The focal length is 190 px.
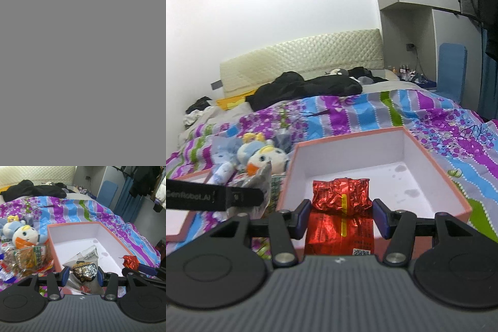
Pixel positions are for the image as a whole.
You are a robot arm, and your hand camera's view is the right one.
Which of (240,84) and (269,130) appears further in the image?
(240,84)

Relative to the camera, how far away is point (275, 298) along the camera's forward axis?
4.0 centimetres

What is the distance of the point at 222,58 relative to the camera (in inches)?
66.35

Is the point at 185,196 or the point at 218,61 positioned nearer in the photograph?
the point at 185,196

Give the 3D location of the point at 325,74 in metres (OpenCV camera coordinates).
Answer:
(-0.078, -0.976, 1.861)

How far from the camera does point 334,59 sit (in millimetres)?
1786

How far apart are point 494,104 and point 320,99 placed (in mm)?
2134

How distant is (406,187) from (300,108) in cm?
58.8

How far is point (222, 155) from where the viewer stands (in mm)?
666

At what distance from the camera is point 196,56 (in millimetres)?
1594

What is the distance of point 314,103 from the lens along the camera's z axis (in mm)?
812

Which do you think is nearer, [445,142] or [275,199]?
[275,199]

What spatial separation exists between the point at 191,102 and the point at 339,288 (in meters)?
2.564

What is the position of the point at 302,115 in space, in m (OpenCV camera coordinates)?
(-0.128, -0.220, 0.795)

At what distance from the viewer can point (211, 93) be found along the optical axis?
1.897 m

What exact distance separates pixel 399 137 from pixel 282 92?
756 mm

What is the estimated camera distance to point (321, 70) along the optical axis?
6.043ft
